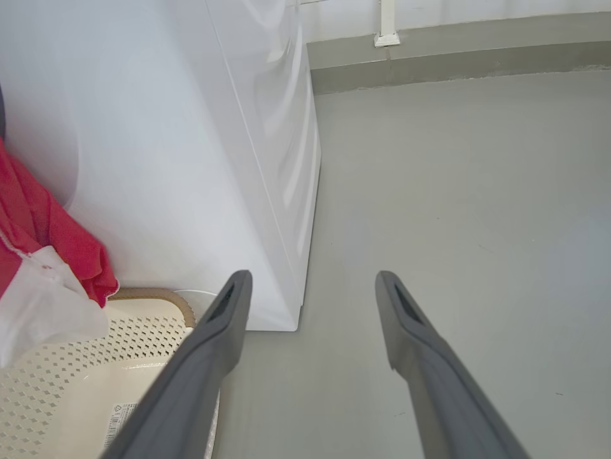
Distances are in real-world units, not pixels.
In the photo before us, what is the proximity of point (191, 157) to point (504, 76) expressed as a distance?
2.671 ft

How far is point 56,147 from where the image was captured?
0.220 meters

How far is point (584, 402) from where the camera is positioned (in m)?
0.315

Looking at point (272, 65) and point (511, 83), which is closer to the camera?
point (272, 65)

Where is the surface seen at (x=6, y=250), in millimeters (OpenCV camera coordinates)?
(-207, 15, 207)

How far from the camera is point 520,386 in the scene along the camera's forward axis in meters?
0.335

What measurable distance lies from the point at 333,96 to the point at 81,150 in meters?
0.710

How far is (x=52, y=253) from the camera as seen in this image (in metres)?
0.228

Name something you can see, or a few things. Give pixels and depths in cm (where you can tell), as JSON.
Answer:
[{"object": "white wall", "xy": [469, 9]}, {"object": "grey skirting", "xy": [501, 53], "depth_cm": 70.8}]

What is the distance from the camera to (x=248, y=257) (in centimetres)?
28.5

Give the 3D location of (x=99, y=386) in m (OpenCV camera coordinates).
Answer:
(-0.264, 0.201, 0.392)

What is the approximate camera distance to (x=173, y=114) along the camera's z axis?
0.179 meters

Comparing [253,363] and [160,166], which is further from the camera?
[253,363]

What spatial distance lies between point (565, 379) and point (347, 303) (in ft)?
0.837

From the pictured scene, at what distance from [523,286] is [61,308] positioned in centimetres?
50.2

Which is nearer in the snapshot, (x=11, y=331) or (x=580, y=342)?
(x=11, y=331)

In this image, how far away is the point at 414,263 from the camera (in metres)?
0.456

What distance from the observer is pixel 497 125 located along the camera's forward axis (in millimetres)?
619
